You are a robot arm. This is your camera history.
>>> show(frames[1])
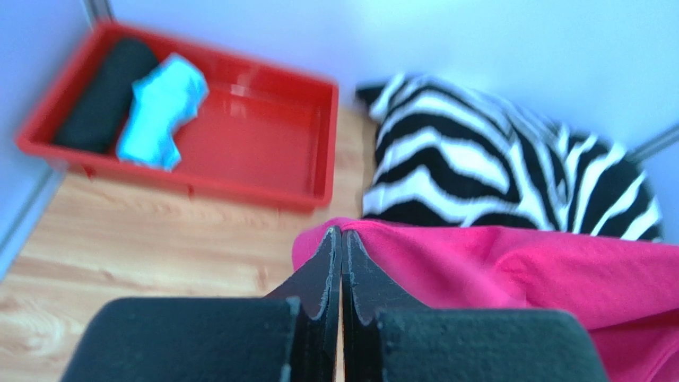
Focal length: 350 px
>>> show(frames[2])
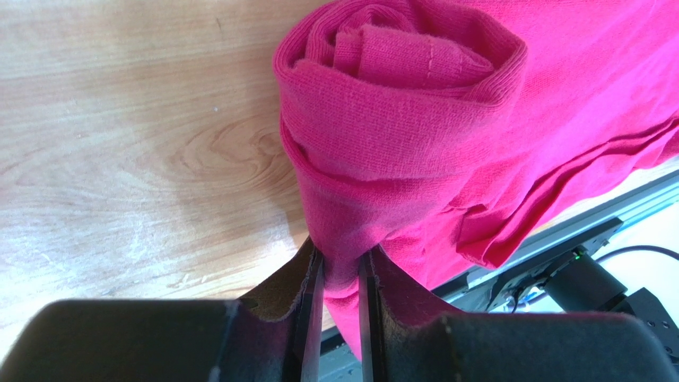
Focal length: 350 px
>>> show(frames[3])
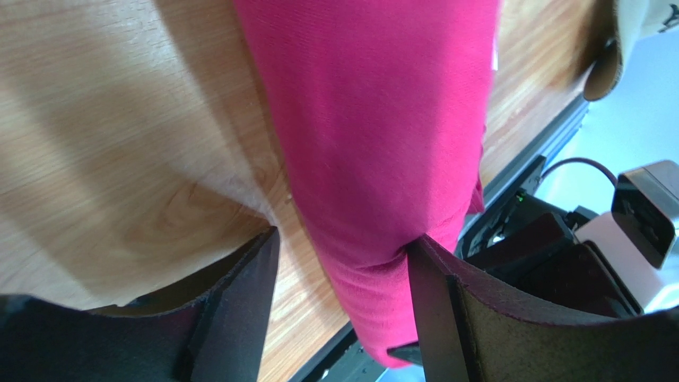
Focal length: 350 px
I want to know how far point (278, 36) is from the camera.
9.1 centimeters

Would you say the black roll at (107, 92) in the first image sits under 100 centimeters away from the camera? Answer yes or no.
Yes

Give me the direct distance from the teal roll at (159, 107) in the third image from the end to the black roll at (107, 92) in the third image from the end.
7.9 centimeters

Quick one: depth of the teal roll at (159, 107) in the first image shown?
56.7 centimeters

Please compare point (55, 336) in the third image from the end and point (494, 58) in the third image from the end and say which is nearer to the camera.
Point (55, 336) in the third image from the end

